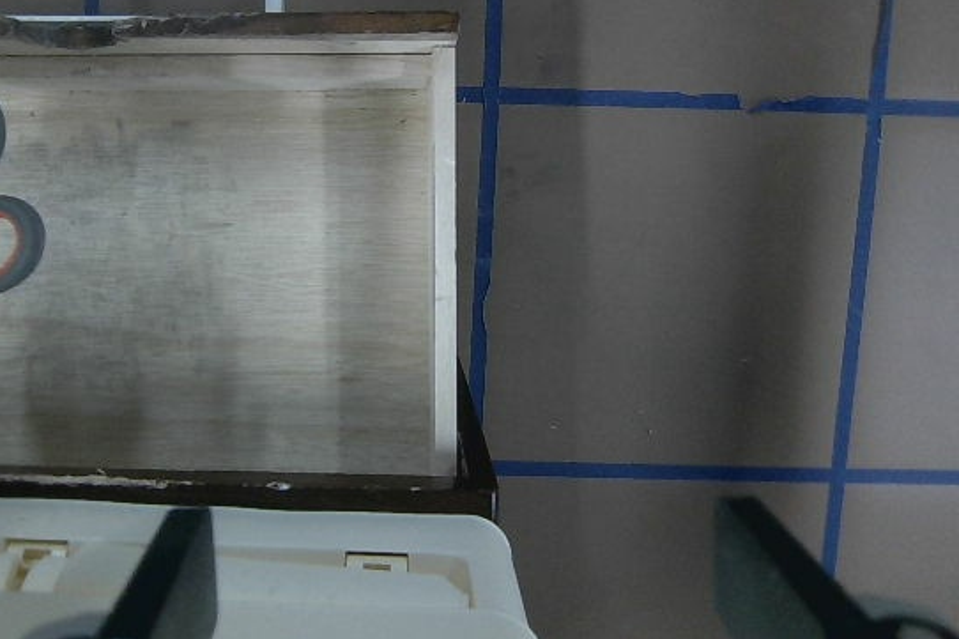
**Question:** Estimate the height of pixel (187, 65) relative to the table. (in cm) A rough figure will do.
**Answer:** Its height is 14 centimetres.

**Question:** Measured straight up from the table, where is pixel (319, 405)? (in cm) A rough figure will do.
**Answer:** Its height is 12 centimetres.

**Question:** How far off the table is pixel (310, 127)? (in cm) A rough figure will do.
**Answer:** Its height is 11 centimetres.

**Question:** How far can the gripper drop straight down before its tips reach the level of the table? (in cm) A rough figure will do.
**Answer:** The drop is 36 centimetres.

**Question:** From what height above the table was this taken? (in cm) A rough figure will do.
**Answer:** It's 51 centimetres up.

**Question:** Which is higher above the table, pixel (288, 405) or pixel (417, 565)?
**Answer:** Pixel (417, 565) is higher.

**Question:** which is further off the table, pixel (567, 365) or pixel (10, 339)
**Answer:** It's pixel (10, 339).

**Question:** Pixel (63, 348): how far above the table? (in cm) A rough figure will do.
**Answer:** Its height is 12 centimetres.

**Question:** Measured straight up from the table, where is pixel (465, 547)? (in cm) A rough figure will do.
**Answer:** Its height is 23 centimetres.

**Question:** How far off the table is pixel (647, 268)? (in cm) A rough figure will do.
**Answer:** Its height is 0 centimetres.

